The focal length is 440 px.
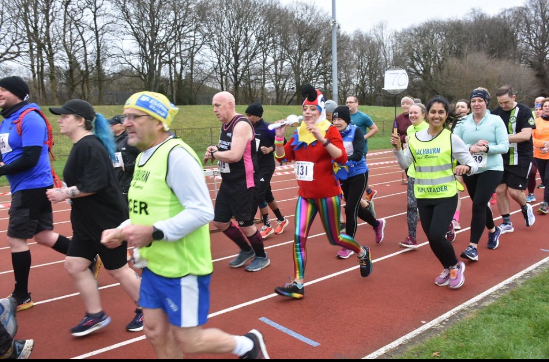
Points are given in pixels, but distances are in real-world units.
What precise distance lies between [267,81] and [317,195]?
5074 centimetres

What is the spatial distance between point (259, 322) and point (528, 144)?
17.6 feet

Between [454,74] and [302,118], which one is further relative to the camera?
[454,74]

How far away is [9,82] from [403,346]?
4.36 meters

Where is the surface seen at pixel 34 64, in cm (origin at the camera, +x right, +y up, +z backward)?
(-1544, 750, -2836)

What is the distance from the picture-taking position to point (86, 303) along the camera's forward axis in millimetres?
3848

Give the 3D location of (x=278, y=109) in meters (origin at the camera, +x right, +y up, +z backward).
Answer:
(0.42, 6.66, -41.31)

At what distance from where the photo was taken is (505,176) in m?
6.84

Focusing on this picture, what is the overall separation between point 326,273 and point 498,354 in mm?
2411

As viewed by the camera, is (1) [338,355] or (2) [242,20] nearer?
(1) [338,355]

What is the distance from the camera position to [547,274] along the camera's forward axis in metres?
4.94

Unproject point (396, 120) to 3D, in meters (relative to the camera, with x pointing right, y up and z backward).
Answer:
(2.65, 1.32, -9.56)

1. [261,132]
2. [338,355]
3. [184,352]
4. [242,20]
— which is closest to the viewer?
[184,352]

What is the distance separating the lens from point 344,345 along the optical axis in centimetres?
365

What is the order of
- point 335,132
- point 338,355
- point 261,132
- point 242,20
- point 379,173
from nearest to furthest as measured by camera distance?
point 338,355 < point 335,132 < point 261,132 < point 379,173 < point 242,20

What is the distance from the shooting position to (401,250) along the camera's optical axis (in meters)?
6.29

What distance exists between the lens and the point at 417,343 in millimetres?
3594

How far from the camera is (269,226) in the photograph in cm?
739

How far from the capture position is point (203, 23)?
43.8 metres

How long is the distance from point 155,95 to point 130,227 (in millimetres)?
792

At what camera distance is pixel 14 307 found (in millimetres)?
3617

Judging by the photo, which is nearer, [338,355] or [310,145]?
[338,355]

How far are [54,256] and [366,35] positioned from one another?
66947 mm
